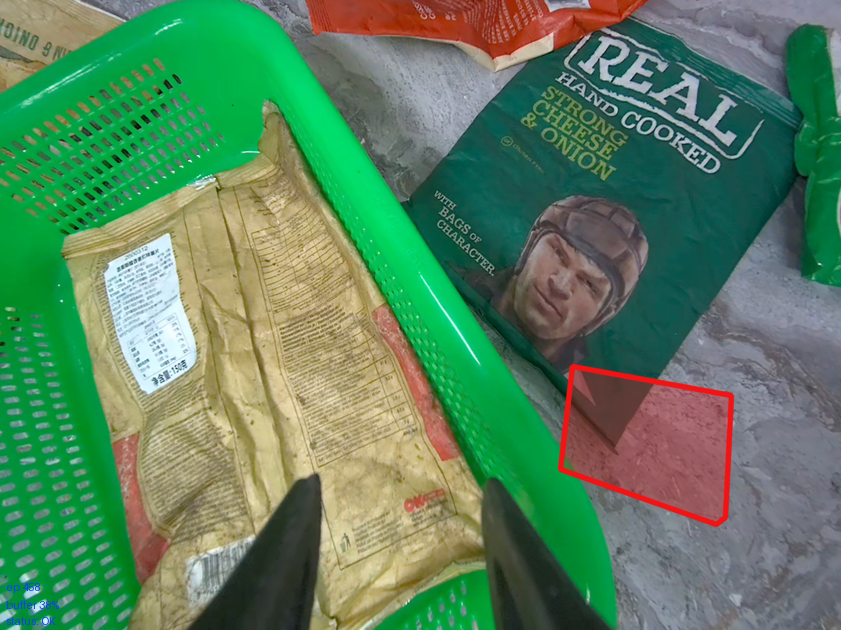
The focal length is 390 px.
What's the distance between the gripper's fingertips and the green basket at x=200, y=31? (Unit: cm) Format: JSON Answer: {"value_cm": 26.2}
